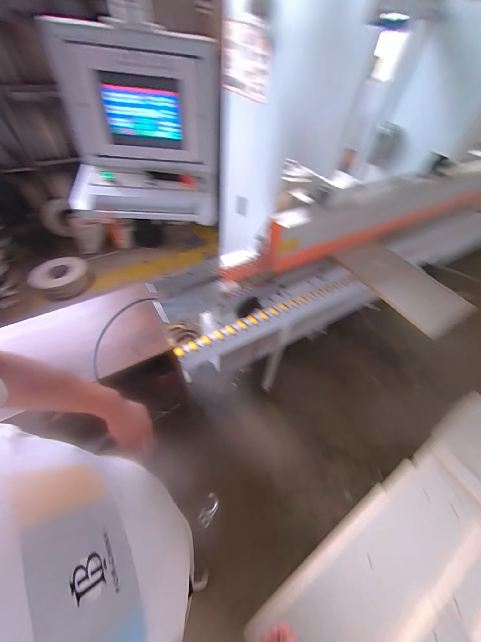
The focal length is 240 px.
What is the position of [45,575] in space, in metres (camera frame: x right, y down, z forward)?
(-0.149, 0.194, 0.182)

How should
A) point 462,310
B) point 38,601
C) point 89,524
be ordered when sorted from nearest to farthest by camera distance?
point 38,601 → point 89,524 → point 462,310

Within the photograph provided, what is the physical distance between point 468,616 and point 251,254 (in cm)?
130.8

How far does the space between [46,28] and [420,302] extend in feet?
5.381

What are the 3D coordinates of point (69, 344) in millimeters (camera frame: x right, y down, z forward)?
(-578, 79, 806)

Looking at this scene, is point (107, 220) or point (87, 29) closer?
point (87, 29)

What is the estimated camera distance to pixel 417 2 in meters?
1.022

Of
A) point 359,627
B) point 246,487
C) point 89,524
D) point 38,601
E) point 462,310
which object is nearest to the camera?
point 38,601

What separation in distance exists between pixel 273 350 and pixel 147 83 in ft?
4.691

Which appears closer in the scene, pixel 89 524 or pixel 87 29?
pixel 89 524

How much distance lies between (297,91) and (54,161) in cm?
210.7

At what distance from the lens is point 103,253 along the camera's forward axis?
7.530 feet

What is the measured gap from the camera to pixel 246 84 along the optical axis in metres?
0.979

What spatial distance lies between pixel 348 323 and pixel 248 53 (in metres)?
1.850

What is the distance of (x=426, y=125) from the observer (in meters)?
1.324

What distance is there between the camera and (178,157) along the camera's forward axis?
931 mm

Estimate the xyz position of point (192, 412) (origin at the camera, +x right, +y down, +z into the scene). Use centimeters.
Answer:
(-31.0, 58.6, 153.4)

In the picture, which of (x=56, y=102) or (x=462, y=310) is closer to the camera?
(x=462, y=310)

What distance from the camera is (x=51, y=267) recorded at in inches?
79.51

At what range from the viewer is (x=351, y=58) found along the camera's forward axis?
3.284ft

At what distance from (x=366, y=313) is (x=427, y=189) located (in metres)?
1.096

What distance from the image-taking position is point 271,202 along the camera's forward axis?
5.507 ft

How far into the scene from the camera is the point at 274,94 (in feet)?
3.339
